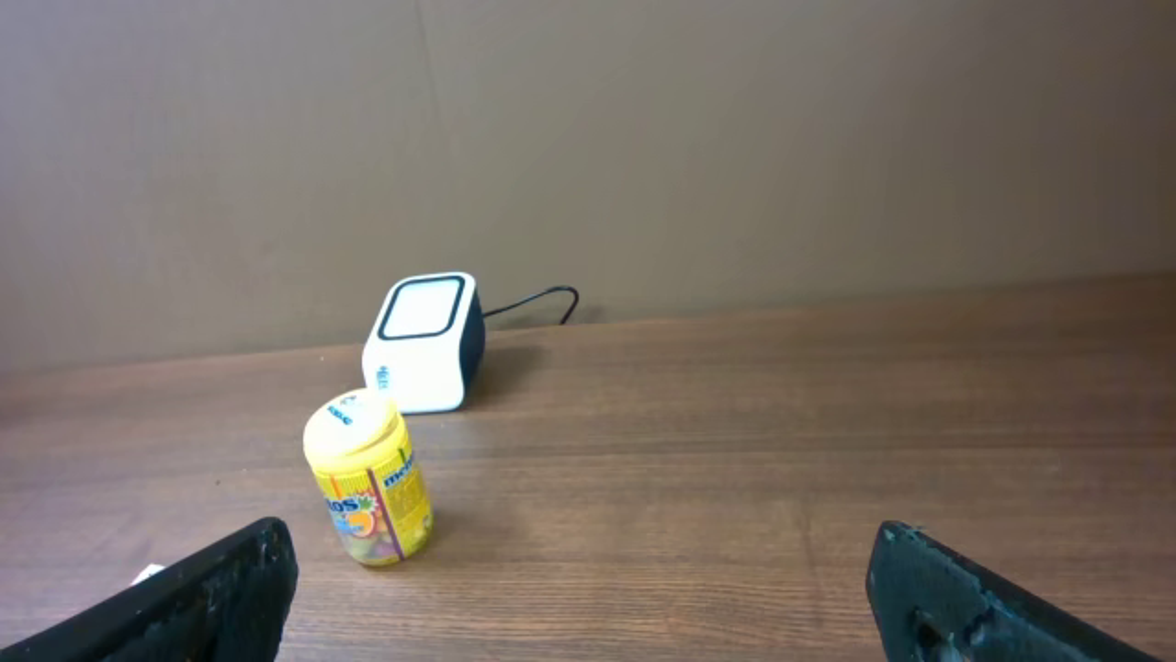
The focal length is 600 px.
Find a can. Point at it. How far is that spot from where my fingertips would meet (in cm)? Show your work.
Where the fingertips would meet: pixel (580, 548), depth ≈ 9.5 cm
Can: pixel (357, 444), depth ≈ 32.6 cm
Forward = object depth - fingertip depth = 32.6 - 9.5 = 23.1 cm
Right of the fingertips ≈ -12.3 cm
Down from the fingertips ≈ 2.8 cm
Total distance = sqrt(forward^2 + right^2 + down^2) = sqrt(23.1^2 + (-12.3)^2 + 2.8^2) = 26.3 cm
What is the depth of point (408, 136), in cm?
59.7
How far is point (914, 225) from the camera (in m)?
0.569
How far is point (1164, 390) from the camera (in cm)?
39.8
